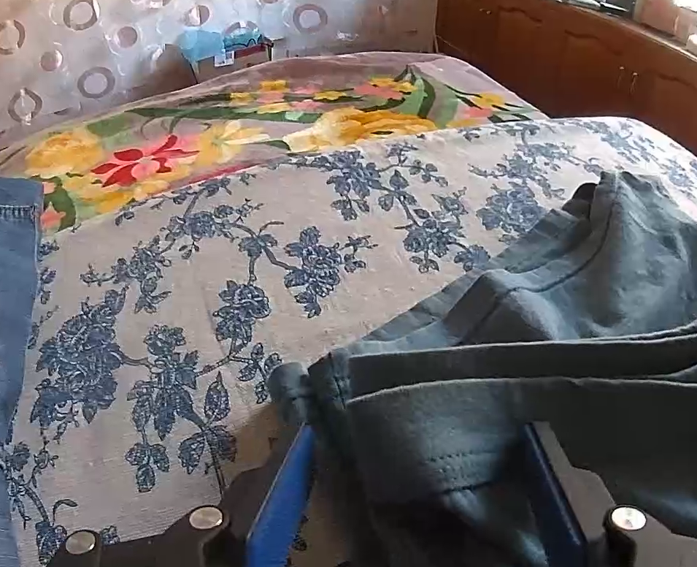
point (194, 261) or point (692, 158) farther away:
point (692, 158)
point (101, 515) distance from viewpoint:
120 millimetres
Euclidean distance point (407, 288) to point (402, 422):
87 millimetres
